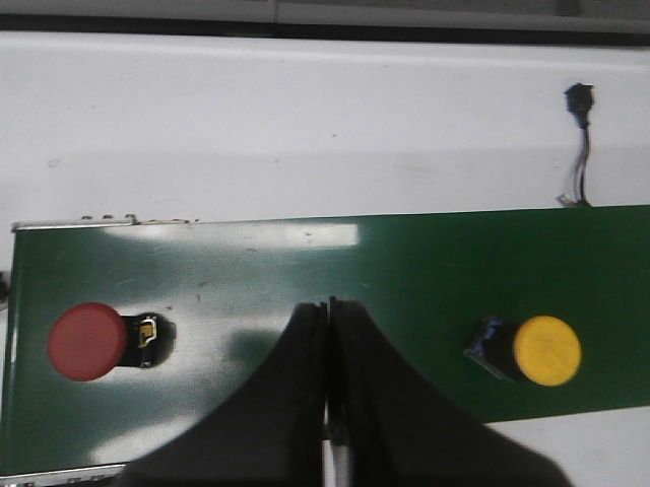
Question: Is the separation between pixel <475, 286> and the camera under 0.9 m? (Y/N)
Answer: Y

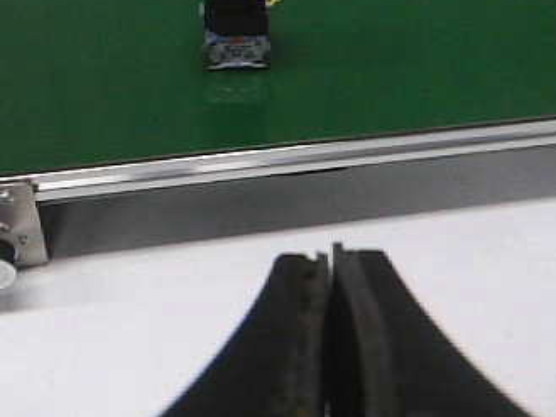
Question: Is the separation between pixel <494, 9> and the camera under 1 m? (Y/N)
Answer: Y

